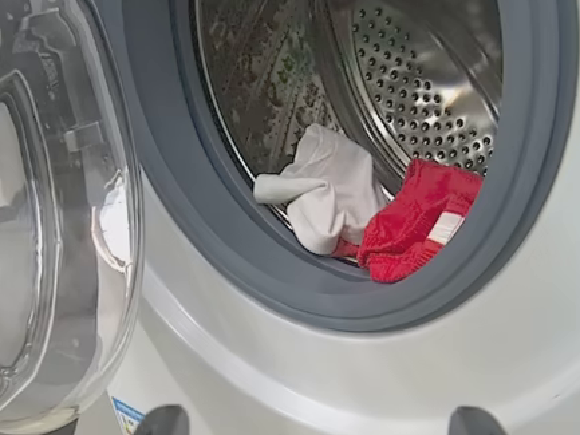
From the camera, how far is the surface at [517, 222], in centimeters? Roughly 34 cm.
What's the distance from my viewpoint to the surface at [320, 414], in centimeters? Close to 49 cm.
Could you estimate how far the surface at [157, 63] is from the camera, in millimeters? About 530 mm.
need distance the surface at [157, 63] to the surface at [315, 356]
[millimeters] I get 249 mm.
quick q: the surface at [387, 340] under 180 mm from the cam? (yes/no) no
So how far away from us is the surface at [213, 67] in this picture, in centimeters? 58 cm.
